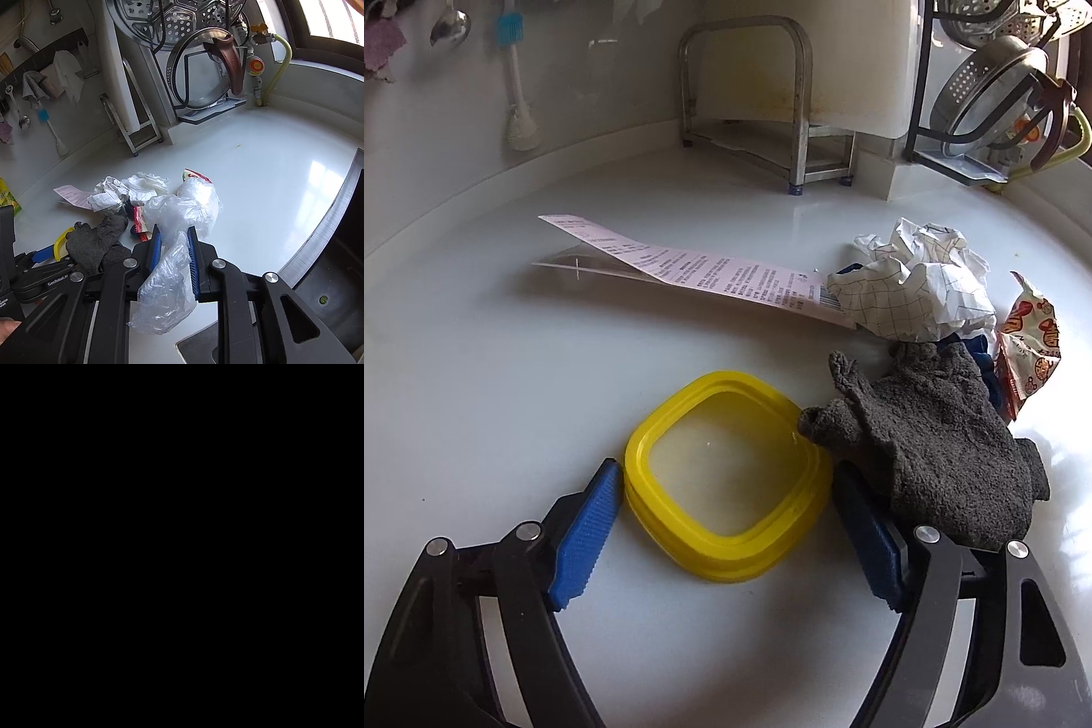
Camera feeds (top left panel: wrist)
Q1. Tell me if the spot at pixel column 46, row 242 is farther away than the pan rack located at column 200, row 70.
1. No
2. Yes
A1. 1. No

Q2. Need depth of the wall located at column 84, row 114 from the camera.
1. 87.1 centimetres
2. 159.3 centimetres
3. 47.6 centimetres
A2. 3. 47.6 centimetres

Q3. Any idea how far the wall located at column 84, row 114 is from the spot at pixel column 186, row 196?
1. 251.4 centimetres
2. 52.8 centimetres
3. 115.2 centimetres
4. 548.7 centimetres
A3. 2. 52.8 centimetres

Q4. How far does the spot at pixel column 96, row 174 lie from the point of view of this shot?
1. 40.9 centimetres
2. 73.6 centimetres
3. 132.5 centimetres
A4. 1. 40.9 centimetres

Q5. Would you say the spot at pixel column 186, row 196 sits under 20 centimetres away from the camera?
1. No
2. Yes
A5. 2. Yes

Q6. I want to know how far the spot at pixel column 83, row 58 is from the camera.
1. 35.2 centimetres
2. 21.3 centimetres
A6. 1. 35.2 centimetres

